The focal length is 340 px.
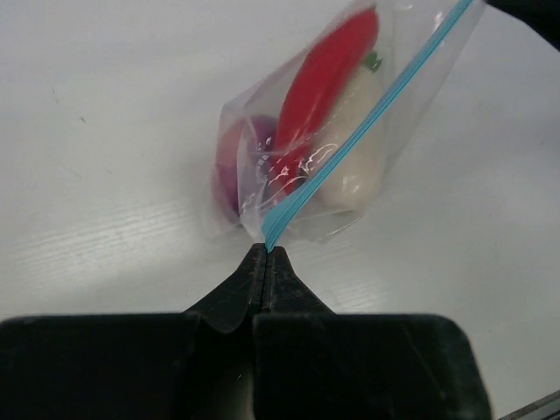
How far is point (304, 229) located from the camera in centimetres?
28.9

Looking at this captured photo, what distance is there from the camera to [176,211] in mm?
267

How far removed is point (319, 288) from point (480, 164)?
0.207m

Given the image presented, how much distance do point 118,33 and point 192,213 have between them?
15.7 centimetres

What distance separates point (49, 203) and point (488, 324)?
0.390 m

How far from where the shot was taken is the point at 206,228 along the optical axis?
0.890 ft

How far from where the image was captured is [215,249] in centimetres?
27.1

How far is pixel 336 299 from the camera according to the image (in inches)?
11.37

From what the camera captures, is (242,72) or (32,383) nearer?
(32,383)

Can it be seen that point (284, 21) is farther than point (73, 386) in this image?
Yes

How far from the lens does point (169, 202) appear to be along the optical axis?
0.267 meters

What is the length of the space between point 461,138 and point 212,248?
263 mm

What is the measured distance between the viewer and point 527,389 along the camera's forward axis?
0.323 m

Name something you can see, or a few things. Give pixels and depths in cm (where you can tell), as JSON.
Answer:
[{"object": "chili", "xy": [328, 73], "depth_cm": 21.4}, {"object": "zipper", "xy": [376, 118]}]

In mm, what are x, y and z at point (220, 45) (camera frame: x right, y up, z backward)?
(-53, 145, -291)

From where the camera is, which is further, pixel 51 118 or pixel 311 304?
pixel 51 118

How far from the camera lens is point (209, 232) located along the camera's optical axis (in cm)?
27.1

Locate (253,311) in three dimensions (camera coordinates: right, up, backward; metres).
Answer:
(-0.007, -0.022, -0.079)
